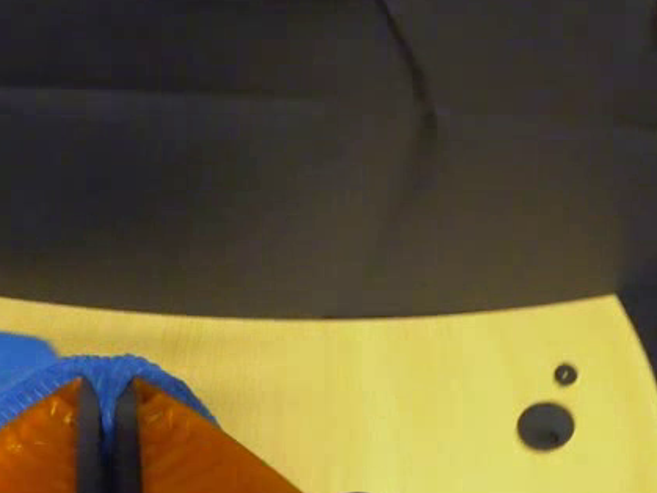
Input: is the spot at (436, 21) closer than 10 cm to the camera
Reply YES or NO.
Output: NO.
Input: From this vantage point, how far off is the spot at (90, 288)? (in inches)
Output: About 15.5 in.
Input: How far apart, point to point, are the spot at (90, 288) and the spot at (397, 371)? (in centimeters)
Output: About 28.1 cm.
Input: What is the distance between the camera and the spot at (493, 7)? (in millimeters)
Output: About 260 mm.
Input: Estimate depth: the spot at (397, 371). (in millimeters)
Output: About 426 mm.
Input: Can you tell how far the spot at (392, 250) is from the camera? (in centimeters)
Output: About 39.9 cm.
